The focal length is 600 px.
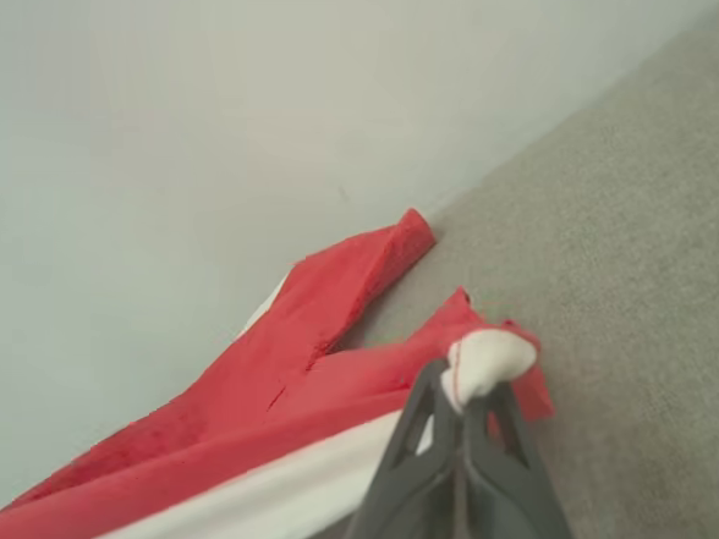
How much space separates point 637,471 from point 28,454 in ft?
2.61

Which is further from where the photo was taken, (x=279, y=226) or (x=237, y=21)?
(x=279, y=226)

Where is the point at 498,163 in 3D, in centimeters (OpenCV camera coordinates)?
(11.6, -8.9, 50.6)

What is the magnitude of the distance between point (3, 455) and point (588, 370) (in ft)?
2.61

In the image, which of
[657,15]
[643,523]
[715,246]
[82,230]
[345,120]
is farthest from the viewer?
[82,230]

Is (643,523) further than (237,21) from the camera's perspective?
No

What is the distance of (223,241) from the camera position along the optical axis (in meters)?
0.58

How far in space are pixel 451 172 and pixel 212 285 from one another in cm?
25.3

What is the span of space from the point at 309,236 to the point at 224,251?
0.264ft

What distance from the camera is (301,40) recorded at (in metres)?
0.48

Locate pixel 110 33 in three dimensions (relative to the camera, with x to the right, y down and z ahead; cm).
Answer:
(-17.2, -16.5, 49.6)

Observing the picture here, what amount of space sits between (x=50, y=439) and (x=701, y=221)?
76.2 centimetres

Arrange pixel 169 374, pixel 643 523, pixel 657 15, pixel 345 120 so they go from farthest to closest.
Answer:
pixel 169 374, pixel 345 120, pixel 657 15, pixel 643 523

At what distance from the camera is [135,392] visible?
699 mm

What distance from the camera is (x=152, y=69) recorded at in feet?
1.66

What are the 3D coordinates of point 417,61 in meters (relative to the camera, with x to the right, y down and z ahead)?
(0.046, -0.154, 0.474)

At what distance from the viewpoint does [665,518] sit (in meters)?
0.13

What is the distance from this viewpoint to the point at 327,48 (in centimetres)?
48.0

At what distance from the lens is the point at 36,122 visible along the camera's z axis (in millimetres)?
541

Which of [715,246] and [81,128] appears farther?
[81,128]

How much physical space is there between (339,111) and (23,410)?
506 millimetres

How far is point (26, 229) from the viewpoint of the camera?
595 mm

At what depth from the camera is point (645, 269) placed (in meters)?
0.20
